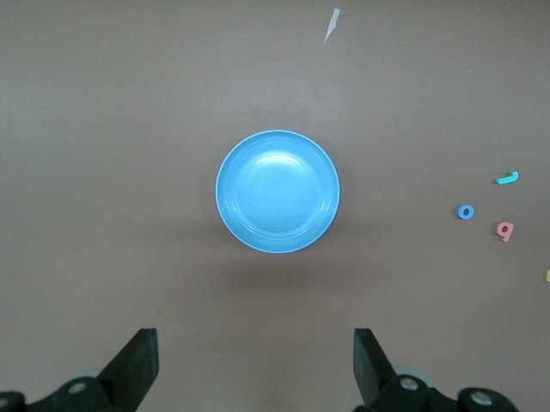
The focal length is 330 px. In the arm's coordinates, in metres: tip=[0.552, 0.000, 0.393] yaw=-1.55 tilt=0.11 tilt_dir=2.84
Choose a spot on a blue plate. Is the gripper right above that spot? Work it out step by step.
Blue plate: pixel (277, 192)
Spot straight below the gripper: (279, 202)
Gap right in the image: about -0.004 m
Gap up in the image: about 0.016 m
Image right, in the arm's axes = (cos(yaw), sin(yaw)) = (cos(-1.55), sin(-1.55)) = (0.021, -1.000)
Image up, in the arm's axes = (-sin(yaw), cos(yaw)) = (1.000, 0.021)
Move = gap right * image right + gap up * image up = -0.004 * (0.021, -1.000) + 0.016 * (1.000, 0.021) = (0.016, 0.004) m
New position = tip + move = (0.552, 0.000) + (0.016, 0.004) = (0.568, 0.004) m
Length of the move = sqrt(0.016^2 + 0.004^2) = 0.016 m
Lined up (within 0.02 m)? 0.016 < 0.02, so yes
